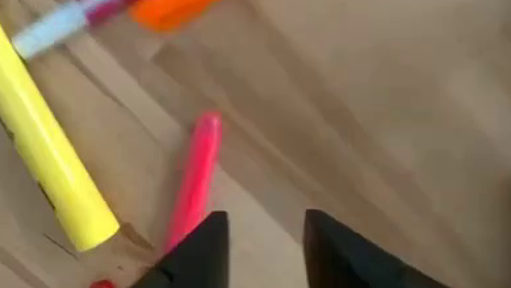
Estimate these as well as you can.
Tell me how far the end effector's fingertips are from the yellow highlighter near (12, 88). Roughly is fine. Around 4 in.
How much does the wrist need to advance for the fingertips to be even with the pink marker near (195, 180)? Roughly is fine. Around 2 in.
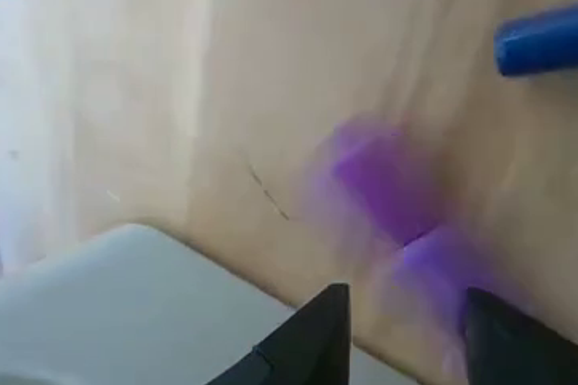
Tell me how far the end effector's fingertips are from the purple marker near (390, 206). Roughly is fine. Around 1 in.
